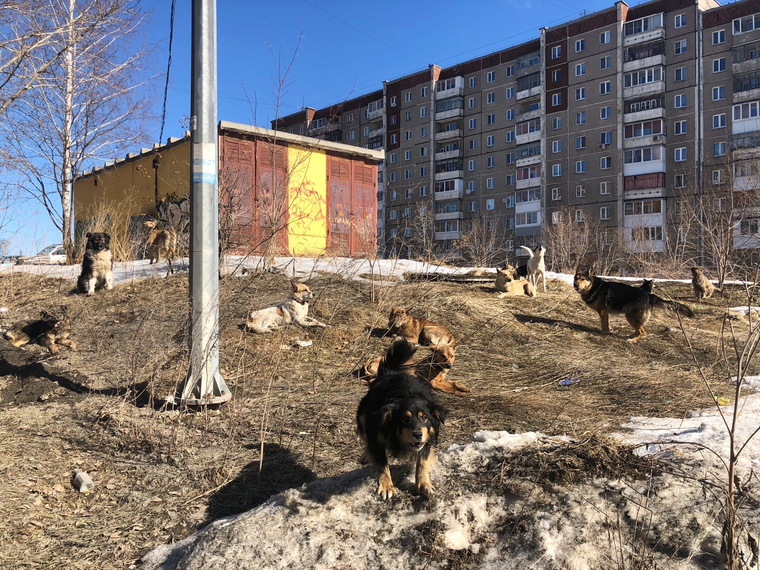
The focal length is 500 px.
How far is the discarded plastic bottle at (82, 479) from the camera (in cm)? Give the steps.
Opposite edges: (73, 470), (90, 492)
Physical size ≈ 19.8 cm
Apparent size = √((90 − 73)² + (492 − 470)²) = 28 px
Distance from the camera = focal length × physical size ÷ apparent size = 500 × 19.8 ÷ 28 = 353.6 cm
